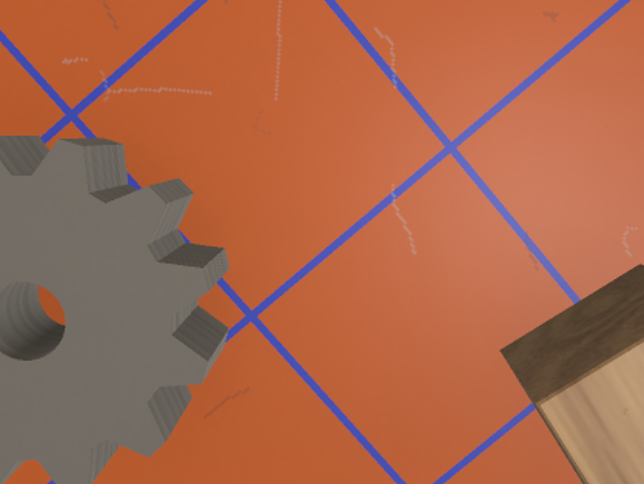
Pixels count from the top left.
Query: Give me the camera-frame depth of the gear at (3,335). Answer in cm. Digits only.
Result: 10.9
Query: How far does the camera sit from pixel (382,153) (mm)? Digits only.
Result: 118
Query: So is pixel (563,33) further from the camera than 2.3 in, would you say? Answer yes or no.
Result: yes
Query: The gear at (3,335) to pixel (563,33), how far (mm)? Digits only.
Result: 88
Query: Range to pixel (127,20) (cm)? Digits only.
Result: 11.7
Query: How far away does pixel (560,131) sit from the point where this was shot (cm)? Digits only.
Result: 11.6
